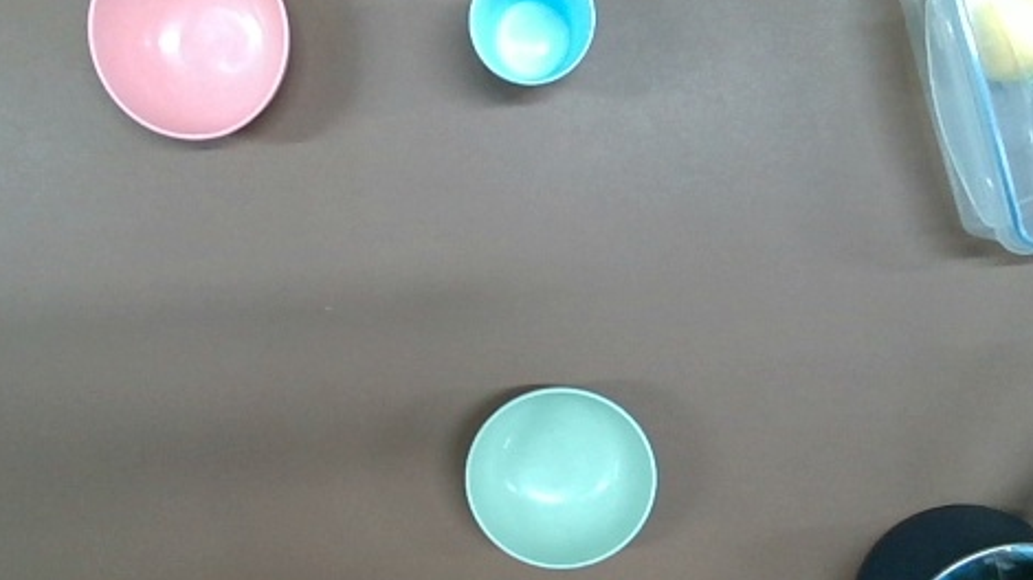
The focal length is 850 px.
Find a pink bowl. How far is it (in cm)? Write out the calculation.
Position in the image: (187, 18)
Endpoints: (89, 32), (289, 32)
Apparent span = 289 - 89 = 200 px
Actual span ≈ 13.7 cm
Depth = focal length × actual span / apparent span = 850 × 13.7 / 200 = 58.2 cm
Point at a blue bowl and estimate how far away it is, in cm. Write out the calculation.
Position in the image: (535, 7)
Endpoints: (469, 19), (594, 19)
Apparent span = 594 - 469 = 125 px
Actual span ≈ 8.3 cm
Depth = focal length × actual span / apparent span = 850 × 8.3 / 125 = 56.4 cm
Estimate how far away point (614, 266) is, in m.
0.625
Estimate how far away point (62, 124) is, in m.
0.628
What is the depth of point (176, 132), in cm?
59.7
